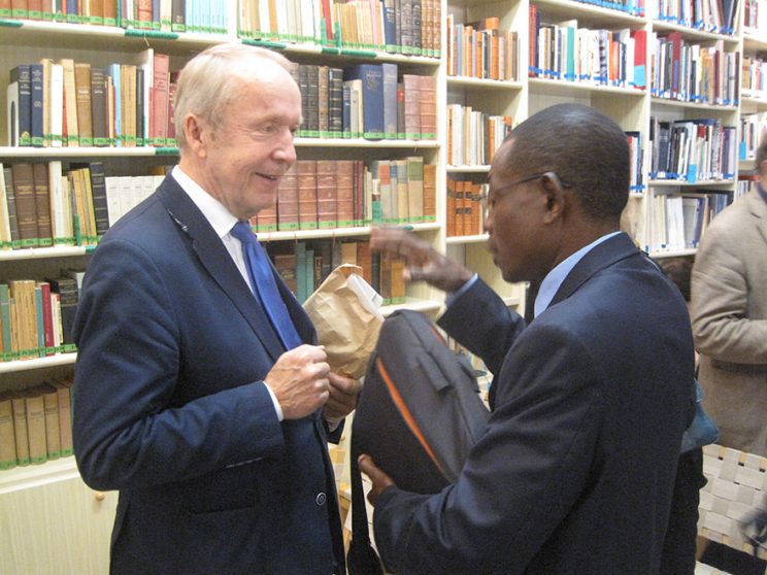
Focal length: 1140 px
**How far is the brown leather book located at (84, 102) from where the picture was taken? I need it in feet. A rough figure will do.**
9

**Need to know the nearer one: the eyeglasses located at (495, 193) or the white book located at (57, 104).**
eyeglasses

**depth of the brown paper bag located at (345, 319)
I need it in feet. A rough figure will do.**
7

